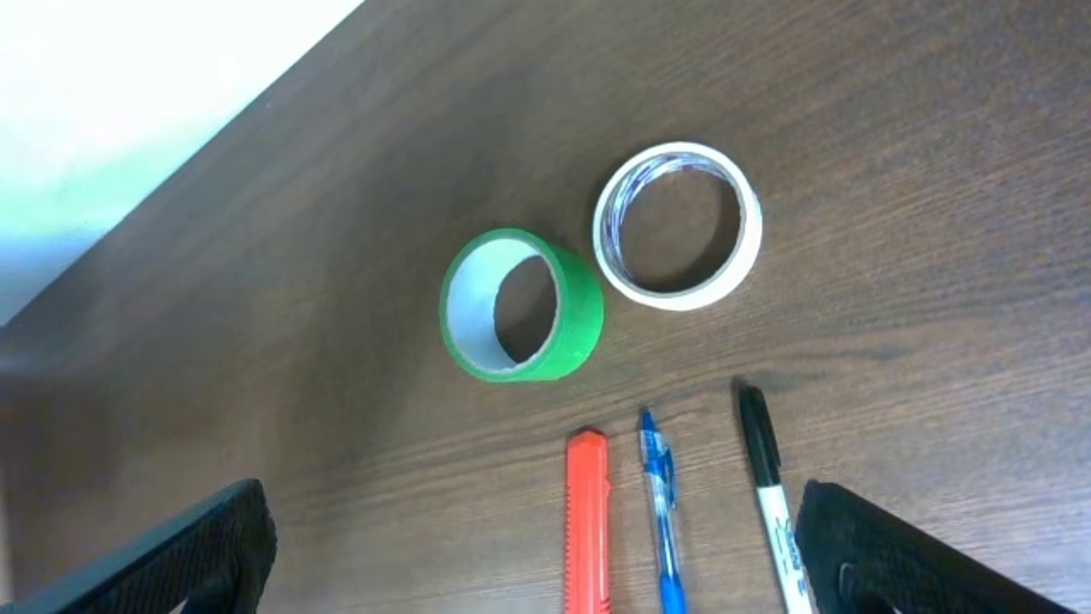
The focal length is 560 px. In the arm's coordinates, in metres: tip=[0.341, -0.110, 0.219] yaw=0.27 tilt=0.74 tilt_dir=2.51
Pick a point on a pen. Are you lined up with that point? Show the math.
Pen: at (759, 437)
Where the gripper would land, going straight down: (750, 421)
Offset right in the picture ≈ 0.004 m
Offset up in the picture ≈ -0.007 m
Picture right, in the arm's axes = (cos(yaw), sin(yaw)) = (cos(0.27), sin(0.27)) = (0.964, 0.267)
Picture up, in the arm's axes = (-sin(yaw), cos(yaw)) = (-0.267, 0.964)
Move = offset right × picture right + offset up × picture up = 0.004 × (0.964, 0.267) + (-0.007) × (-0.267, 0.964) = (0.006, -0.006) m
Goal = tip + move = (0.341, -0.110) + (0.006, -0.006) = (0.347, -0.116) m
Length of the move = √(0.006² + (-0.006)²) = 0.008 m
Lined up (within 0.02 m)? 0.008 < 0.02, so yes
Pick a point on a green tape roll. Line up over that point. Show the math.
Green tape roll: at (505, 246)
Where the gripper would land, going straight down: (750, 421)
Offset right in the picture ≈ -0.134 m
Offset up in the picture ≈ 0.100 m
Picture right, in the arm's axes = (cos(yaw), sin(yaw)) = (cos(0.27), sin(0.27)) = (0.964, 0.267)
Picture up, in the arm's axes = (-sin(yaw), cos(yaw)) = (-0.267, 0.964)
Move = offset right × picture right + offset up × picture up = -0.134 × (0.964, 0.267) + 0.100 × (-0.267, 0.964) = (-0.156, 0.061) m
Goal = tip + move = (0.341, -0.110) + (-0.156, 0.061) = (0.185, -0.049) m
Length of the move = √((-0.156)² + 0.061²) = 0.168 m
Lined up to begin with (within 0.02 m)? 0.168 ≥ 0.02, so no
